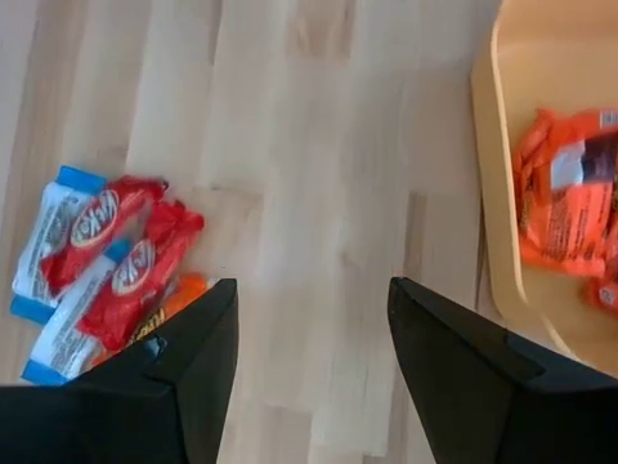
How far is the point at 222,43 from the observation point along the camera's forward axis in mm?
269

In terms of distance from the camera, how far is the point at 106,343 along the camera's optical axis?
0.224m

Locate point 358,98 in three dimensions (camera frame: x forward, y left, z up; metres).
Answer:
(0.266, -0.031, 0.084)

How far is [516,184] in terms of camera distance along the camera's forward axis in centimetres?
23.1

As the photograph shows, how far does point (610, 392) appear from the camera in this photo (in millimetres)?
47

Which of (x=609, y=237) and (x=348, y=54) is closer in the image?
(x=609, y=237)

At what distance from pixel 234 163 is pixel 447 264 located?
14.2 centimetres

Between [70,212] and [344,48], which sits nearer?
[70,212]

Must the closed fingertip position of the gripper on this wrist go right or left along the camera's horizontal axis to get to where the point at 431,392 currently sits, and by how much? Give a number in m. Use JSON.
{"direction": "right", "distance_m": 0.020}

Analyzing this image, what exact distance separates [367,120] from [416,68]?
47 mm

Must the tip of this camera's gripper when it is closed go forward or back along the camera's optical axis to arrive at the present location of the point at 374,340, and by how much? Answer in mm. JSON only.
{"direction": "forward", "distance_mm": 138}

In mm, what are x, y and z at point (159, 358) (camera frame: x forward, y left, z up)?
(63, 23, -20)

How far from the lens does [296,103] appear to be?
26.5 cm

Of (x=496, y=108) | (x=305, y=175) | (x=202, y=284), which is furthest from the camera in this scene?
(x=305, y=175)

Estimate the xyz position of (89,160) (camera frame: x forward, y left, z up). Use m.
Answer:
(0.256, 0.139, 0.045)

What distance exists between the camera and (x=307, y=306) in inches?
9.81

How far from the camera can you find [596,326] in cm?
24.2

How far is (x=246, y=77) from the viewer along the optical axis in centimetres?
26.6

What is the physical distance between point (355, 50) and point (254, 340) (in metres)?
0.192

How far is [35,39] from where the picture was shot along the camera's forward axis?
0.872 ft

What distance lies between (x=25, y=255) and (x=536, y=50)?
33.3 centimetres

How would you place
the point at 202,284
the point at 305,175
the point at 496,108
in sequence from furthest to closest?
the point at 305,175
the point at 202,284
the point at 496,108

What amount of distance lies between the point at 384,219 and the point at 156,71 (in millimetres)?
173

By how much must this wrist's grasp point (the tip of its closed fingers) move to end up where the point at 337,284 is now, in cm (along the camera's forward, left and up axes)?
(14.2, -1.3, -1.3)

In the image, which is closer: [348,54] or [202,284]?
[202,284]

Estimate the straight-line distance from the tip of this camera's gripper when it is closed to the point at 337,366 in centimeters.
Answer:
14.9
